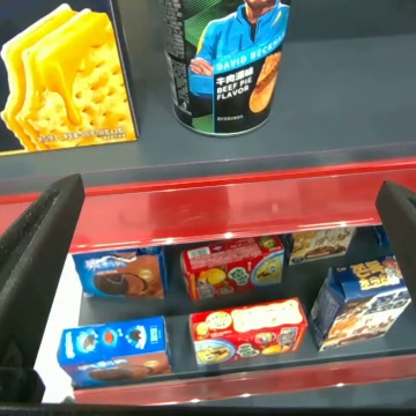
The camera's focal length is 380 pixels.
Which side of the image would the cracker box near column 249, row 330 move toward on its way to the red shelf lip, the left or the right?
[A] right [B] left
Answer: [A] right
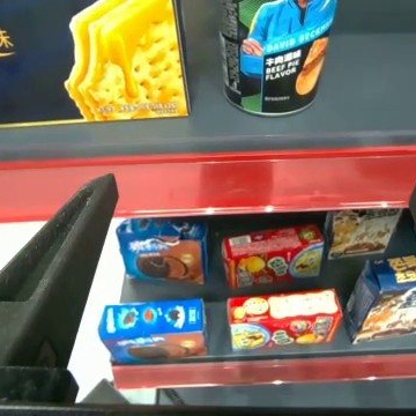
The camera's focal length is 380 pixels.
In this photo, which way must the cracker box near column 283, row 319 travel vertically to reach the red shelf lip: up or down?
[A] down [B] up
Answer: [B] up
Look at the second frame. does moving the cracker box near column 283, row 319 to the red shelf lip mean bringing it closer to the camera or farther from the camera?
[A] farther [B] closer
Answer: [B] closer
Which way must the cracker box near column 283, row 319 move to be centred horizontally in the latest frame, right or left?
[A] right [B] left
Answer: [B] left
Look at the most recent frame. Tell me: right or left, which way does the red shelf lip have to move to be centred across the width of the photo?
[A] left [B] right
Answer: [A] left
